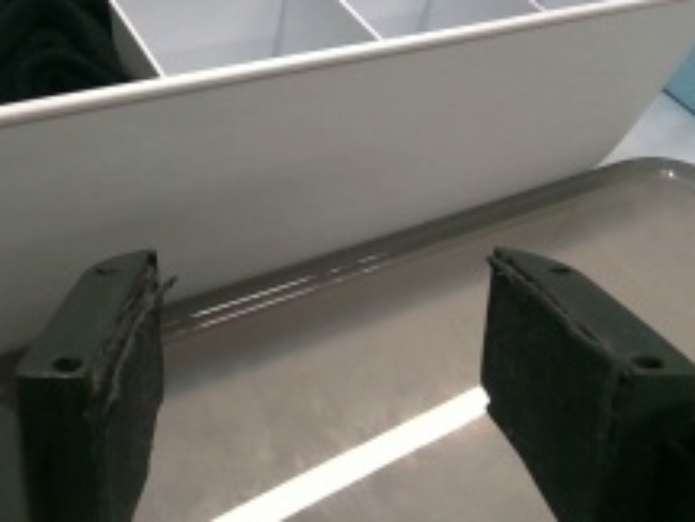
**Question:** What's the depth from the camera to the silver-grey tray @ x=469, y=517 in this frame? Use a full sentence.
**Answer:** The distance between the camera and the silver-grey tray @ x=469, y=517 comes out to 165 mm.

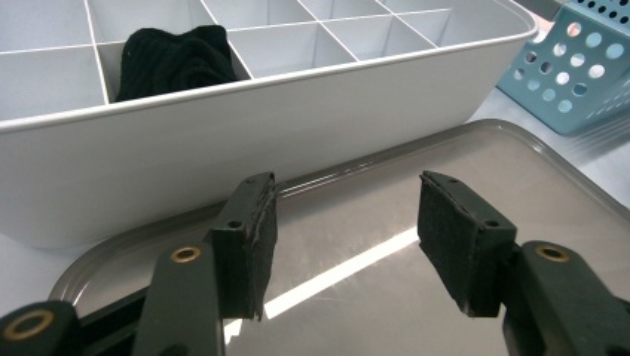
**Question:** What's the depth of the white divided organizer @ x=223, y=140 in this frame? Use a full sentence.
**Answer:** The distance between the camera and the white divided organizer @ x=223, y=140 comes out to 132 mm.

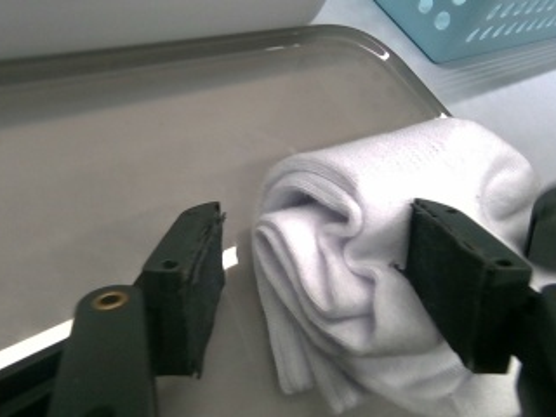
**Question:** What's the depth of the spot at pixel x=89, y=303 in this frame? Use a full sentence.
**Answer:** The distance between the camera and the spot at pixel x=89, y=303 comes out to 65 mm.

